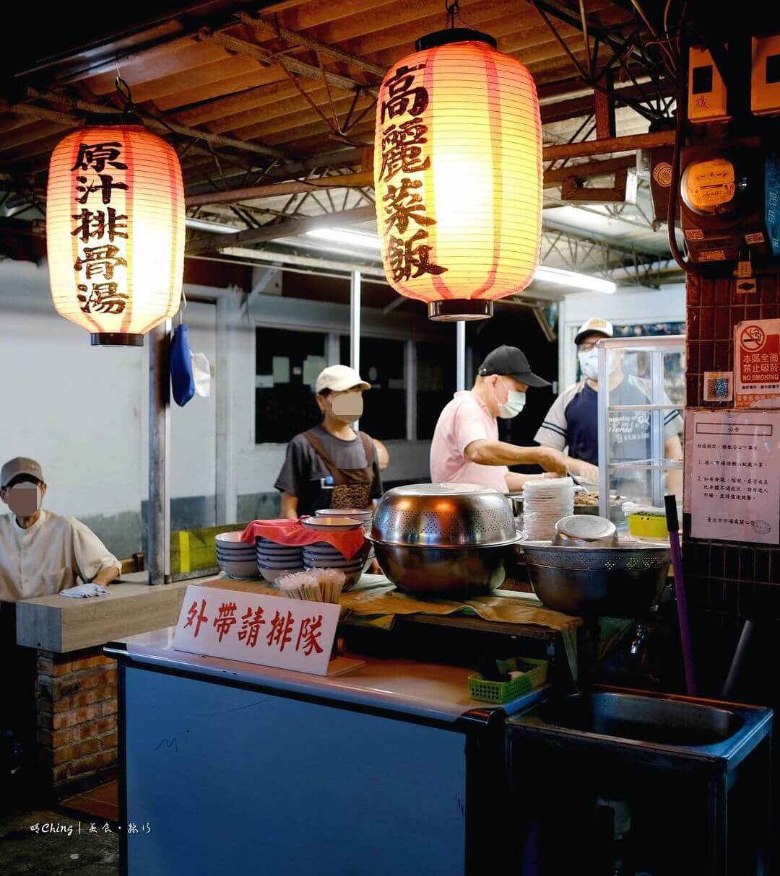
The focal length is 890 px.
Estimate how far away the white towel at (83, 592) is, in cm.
623.0
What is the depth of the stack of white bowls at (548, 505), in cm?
428.5
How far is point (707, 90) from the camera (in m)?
3.342
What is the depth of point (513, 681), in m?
3.064
